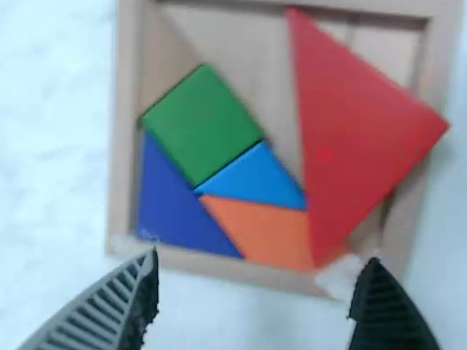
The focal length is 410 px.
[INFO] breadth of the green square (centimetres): 4
